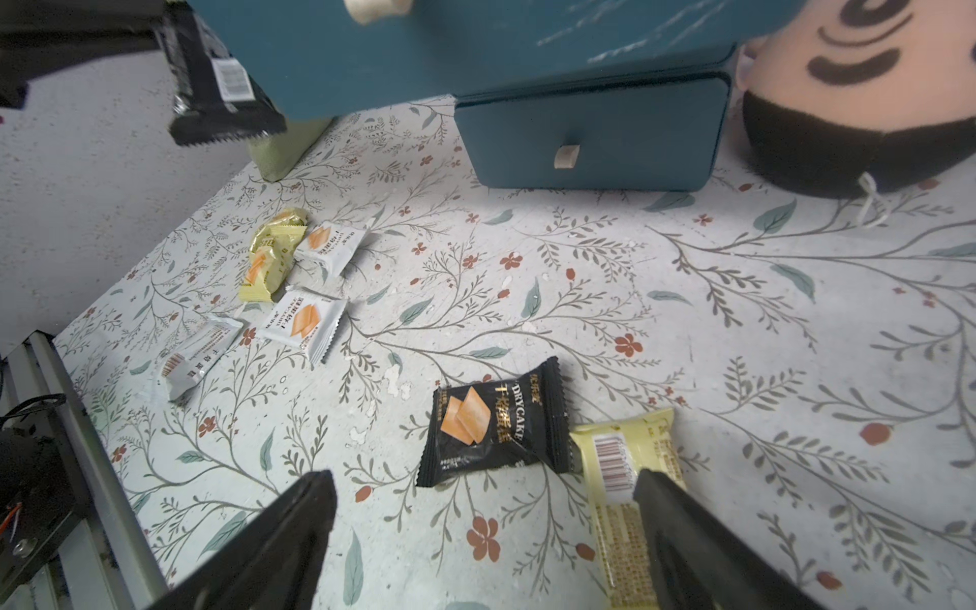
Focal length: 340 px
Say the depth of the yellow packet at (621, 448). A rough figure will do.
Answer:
About 0.16 meters.
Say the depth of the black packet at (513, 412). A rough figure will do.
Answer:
About 0.18 meters.
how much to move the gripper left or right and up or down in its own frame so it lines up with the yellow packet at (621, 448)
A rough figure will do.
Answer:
0.06 meters right, then 0.04 meters down.
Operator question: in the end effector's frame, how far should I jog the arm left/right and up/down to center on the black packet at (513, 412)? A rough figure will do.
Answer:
0.01 meters right, then 0.04 meters down.
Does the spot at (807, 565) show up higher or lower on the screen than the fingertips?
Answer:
Lower.
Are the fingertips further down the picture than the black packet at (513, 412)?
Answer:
Yes.
